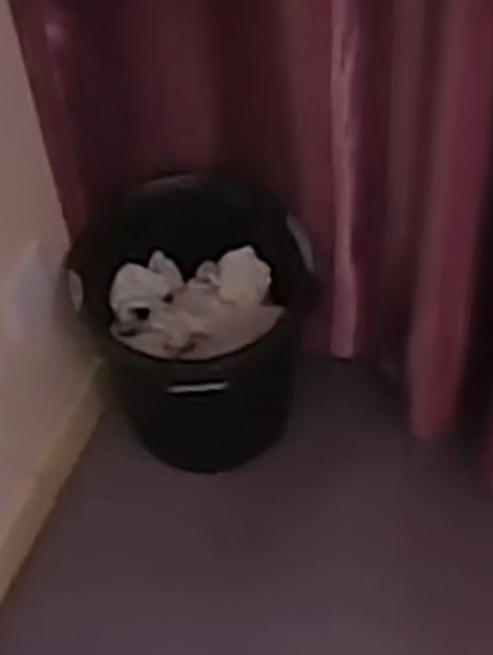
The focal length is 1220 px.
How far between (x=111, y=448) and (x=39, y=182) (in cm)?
34.8

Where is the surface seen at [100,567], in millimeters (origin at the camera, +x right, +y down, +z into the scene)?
(-187, 308, 1565)

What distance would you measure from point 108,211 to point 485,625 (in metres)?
0.72

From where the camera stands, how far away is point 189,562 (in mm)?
1593

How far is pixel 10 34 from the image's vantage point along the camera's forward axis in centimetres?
126.5

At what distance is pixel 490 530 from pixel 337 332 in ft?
1.10

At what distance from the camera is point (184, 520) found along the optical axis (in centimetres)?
158.4

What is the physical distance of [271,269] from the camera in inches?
58.81

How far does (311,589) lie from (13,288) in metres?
0.57

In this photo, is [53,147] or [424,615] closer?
[53,147]

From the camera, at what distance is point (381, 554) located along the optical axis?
1.61 meters

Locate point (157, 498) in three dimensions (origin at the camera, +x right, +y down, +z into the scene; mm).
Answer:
(-115, 219, 1572)

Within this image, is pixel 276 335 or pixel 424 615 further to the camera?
pixel 424 615

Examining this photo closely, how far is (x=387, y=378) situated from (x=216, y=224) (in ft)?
0.95

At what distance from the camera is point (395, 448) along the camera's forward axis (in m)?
1.58

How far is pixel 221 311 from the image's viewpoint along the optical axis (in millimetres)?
1509

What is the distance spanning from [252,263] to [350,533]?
0.38 meters

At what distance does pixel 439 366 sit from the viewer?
1.52m

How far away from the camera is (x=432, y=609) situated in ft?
5.31

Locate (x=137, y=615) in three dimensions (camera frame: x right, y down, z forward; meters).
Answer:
(-0.141, 0.373, 1.581)
